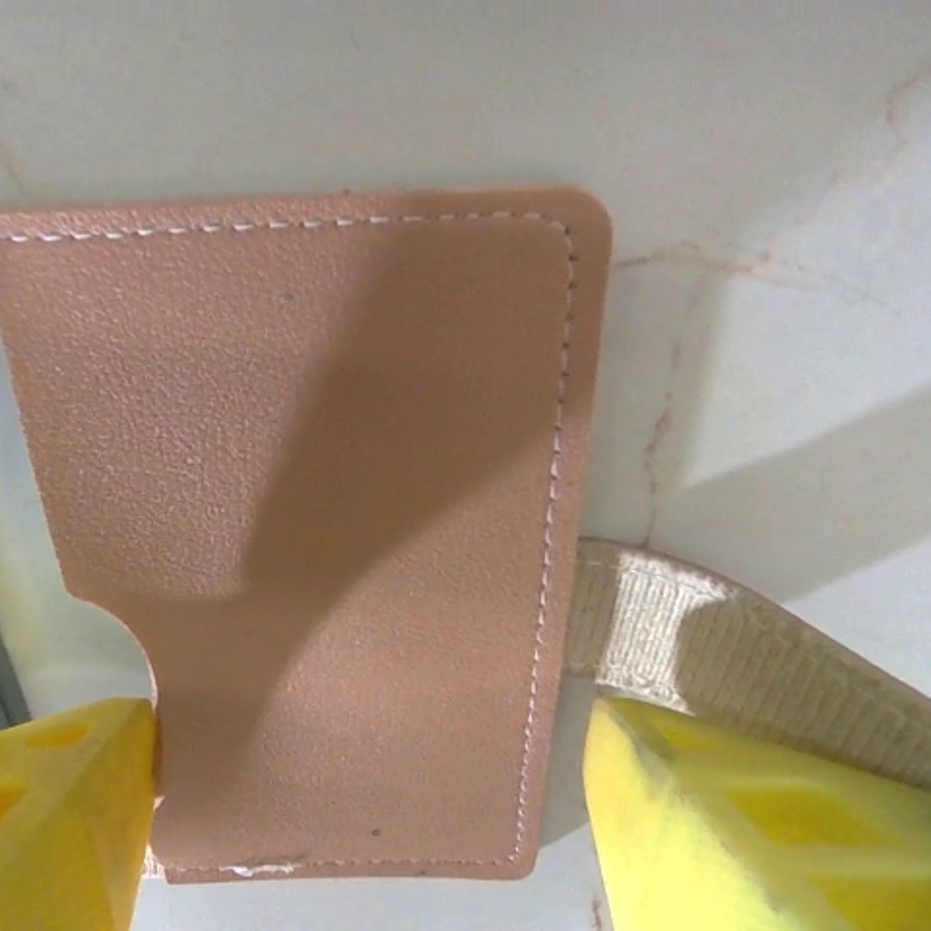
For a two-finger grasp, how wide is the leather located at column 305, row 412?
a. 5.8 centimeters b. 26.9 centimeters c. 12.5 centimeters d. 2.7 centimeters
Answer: a
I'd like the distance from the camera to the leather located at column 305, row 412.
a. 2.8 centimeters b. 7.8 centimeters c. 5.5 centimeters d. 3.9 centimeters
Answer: b
